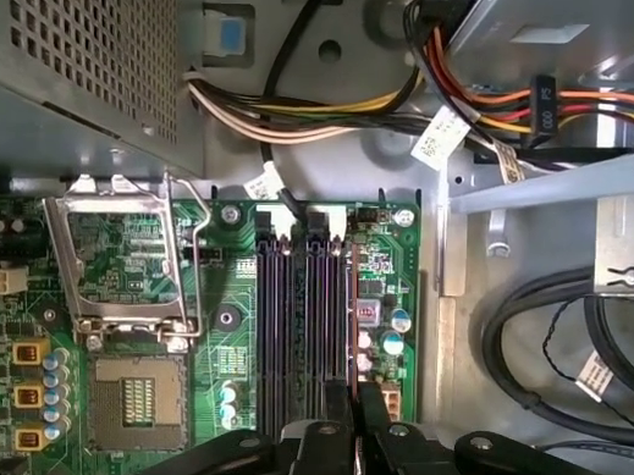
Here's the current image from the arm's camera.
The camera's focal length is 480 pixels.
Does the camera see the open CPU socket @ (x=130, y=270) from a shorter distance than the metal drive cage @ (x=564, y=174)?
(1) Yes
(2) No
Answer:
2
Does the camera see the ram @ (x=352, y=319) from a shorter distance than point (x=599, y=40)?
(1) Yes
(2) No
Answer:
2
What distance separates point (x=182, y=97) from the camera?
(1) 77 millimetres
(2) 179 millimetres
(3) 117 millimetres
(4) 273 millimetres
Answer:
2
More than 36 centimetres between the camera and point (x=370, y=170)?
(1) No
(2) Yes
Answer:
1
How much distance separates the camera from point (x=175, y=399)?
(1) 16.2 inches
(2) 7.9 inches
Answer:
2
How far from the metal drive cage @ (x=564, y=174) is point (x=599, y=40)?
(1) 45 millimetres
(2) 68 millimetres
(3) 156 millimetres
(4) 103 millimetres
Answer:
2
